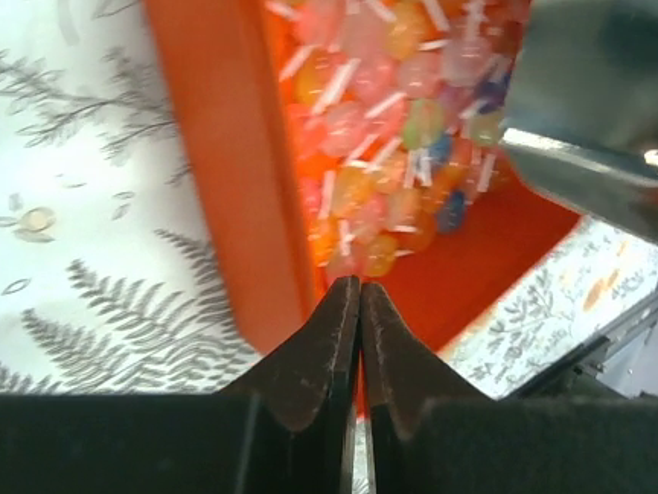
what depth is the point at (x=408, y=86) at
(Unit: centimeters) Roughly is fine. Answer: 25 centimeters.
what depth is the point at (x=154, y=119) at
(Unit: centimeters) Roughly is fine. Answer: 19 centimeters.
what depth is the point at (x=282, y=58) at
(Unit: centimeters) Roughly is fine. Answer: 20 centimeters.
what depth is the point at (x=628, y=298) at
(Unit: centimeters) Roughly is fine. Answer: 68 centimeters.
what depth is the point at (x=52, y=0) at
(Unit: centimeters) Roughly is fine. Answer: 15 centimeters.
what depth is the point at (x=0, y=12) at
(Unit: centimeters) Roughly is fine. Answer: 15 centimeters.
